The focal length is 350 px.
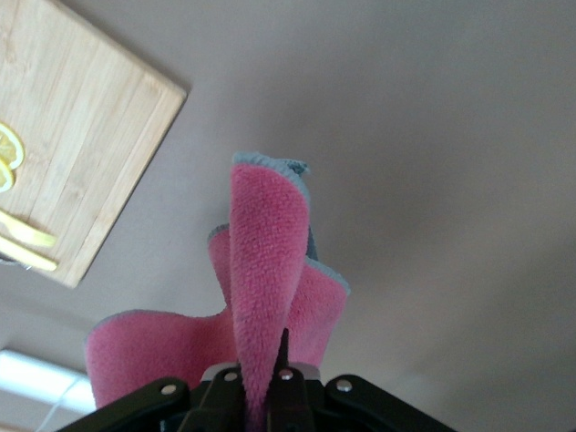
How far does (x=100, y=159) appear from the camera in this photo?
37.6cm

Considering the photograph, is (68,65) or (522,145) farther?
(522,145)

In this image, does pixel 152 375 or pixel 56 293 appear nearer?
pixel 152 375

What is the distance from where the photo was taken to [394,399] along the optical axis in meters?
0.103

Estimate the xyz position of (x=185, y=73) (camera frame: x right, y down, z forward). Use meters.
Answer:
(-0.099, -0.138, 0.341)

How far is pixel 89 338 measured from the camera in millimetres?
168

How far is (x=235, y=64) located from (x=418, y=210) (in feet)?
0.838

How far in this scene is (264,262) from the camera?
5.19 inches

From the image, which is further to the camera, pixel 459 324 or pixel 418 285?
pixel 459 324

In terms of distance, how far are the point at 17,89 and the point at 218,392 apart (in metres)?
0.379

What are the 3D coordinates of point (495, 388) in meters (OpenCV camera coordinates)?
(0.346, 0.289, 0.580)

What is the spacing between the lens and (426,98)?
1.123 feet

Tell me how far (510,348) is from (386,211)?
1.059 ft

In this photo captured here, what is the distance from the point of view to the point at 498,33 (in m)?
0.309

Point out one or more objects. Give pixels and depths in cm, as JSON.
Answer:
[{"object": "cloth", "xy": [266, 261], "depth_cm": 13.2}]

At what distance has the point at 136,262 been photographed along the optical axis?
1.536 feet

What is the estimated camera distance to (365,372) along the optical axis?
1.873 ft

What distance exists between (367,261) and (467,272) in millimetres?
131
